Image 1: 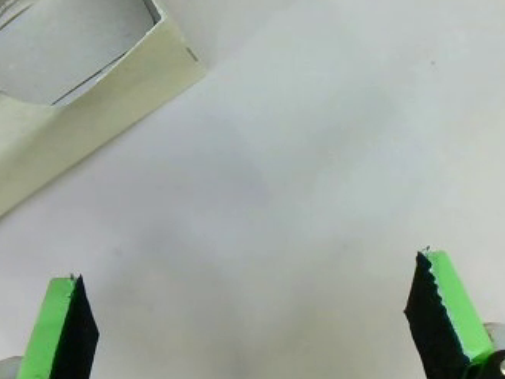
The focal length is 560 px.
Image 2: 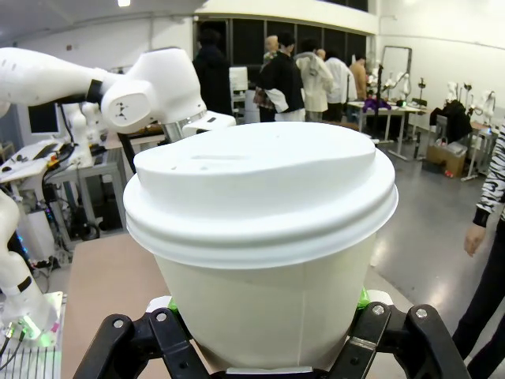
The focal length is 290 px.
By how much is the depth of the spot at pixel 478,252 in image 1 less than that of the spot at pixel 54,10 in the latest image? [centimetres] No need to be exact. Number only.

302

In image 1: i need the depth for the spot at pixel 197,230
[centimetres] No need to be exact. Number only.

24

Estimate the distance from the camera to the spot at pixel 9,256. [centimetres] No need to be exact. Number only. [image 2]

55

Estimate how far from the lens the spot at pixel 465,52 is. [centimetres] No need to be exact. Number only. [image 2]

400

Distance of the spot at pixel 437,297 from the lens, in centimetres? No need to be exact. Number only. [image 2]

165

